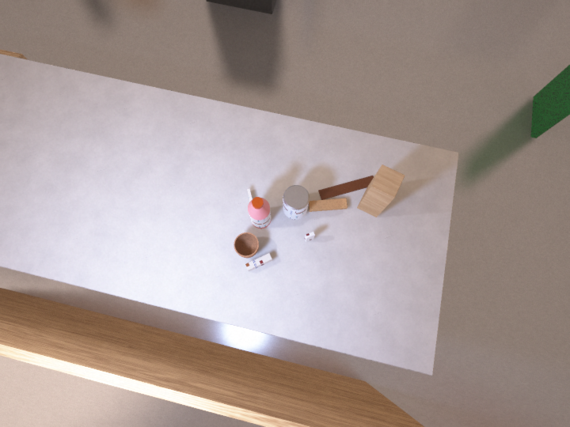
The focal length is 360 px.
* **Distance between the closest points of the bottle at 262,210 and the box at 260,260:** 0.082 m
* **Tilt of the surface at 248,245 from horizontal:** 1 degree
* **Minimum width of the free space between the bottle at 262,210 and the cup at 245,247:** 0.032 m
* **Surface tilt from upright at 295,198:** 90 degrees
